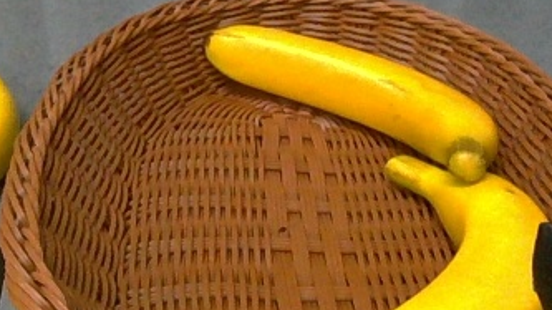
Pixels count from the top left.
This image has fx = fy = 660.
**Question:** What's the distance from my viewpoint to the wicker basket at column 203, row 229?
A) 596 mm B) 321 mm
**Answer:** B

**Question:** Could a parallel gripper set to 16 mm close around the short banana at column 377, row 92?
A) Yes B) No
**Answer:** B

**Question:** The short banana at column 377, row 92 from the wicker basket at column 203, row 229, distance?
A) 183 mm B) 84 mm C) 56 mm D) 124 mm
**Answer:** D

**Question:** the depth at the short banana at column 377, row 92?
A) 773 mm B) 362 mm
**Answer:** B

